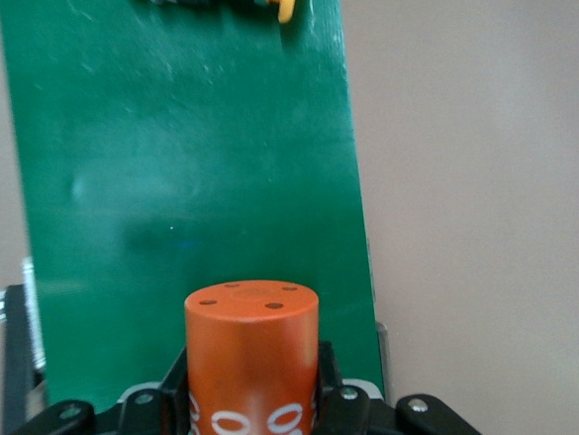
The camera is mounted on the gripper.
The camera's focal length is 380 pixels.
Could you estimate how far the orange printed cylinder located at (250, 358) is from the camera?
Approx. 11.0 cm
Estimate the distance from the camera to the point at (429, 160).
Approx. 27.7 cm
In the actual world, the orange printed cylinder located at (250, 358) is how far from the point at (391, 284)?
Approx. 17.9 cm
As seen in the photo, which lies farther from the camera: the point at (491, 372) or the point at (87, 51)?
The point at (491, 372)
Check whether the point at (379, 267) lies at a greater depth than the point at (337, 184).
Yes
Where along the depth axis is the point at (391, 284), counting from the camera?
Approx. 26.9 cm
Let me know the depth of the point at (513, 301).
Approx. 29.0 cm
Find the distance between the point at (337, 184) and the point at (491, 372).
Approx. 20.8 cm
